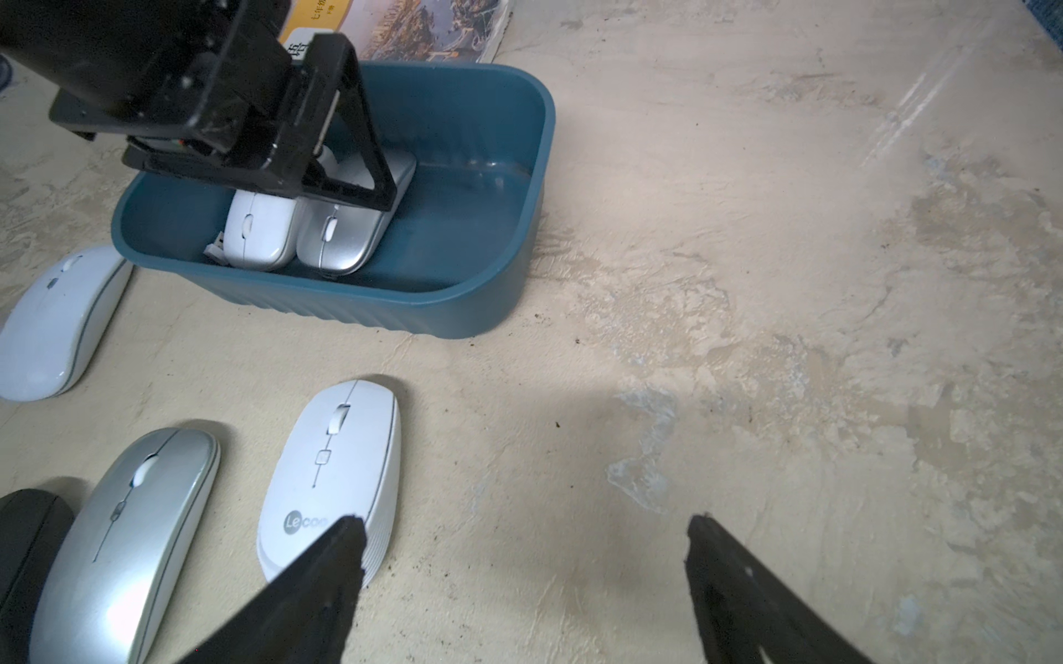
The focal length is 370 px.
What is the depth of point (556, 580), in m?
0.173
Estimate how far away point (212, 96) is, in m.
0.131
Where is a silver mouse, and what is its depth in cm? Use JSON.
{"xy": [112, 577], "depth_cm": 17.2}
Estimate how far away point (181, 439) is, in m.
0.207
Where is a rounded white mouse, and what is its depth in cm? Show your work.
Pixel: (267, 219)
Endpoints: (225, 227), (297, 236)
Size in pixels = sqrt((297 - 225)**2 + (236 - 227)**2) = 73 px
Real size ~ 5.0 cm
Depth = focal length * real size / size in pixels = 370 * 5.0 / 73 = 25.3 cm
